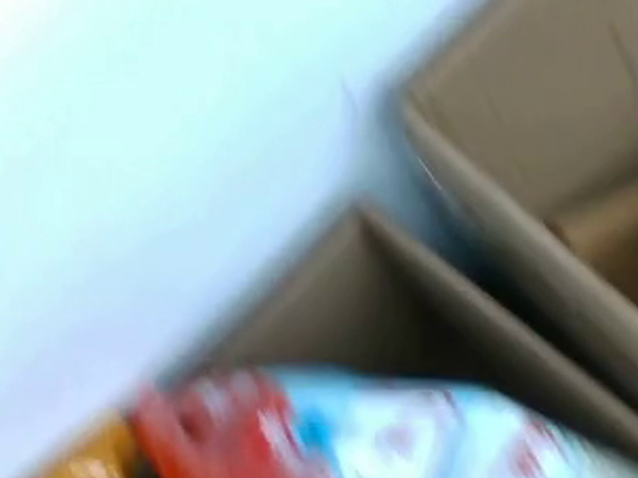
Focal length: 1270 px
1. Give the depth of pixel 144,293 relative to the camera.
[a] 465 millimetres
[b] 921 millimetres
a
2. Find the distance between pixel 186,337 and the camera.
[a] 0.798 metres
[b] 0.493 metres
b
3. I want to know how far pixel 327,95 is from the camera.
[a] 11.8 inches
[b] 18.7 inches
b
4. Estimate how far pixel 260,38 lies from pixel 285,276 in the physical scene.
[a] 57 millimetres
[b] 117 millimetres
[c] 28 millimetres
b
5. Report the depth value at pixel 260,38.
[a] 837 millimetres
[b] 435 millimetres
b
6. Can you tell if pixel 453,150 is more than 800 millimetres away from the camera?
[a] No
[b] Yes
a
